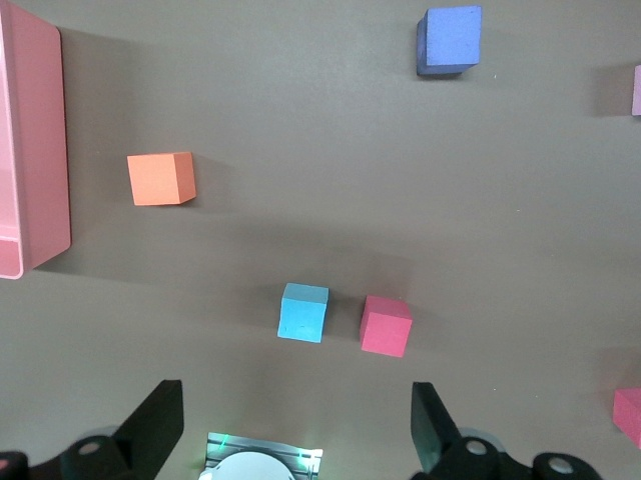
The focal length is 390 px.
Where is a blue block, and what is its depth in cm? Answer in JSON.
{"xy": [448, 32], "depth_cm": 42.6}
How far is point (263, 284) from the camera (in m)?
0.581
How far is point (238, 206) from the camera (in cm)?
55.0
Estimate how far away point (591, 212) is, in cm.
53.1
